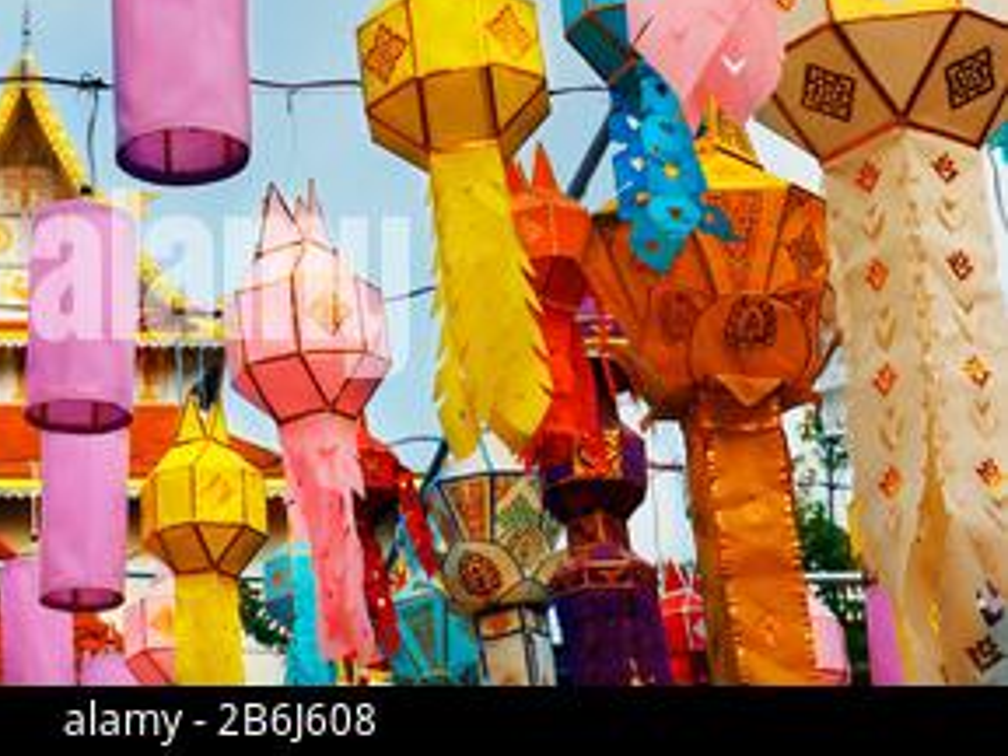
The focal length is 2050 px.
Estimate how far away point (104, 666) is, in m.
9.312
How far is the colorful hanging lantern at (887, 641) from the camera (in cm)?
713.1
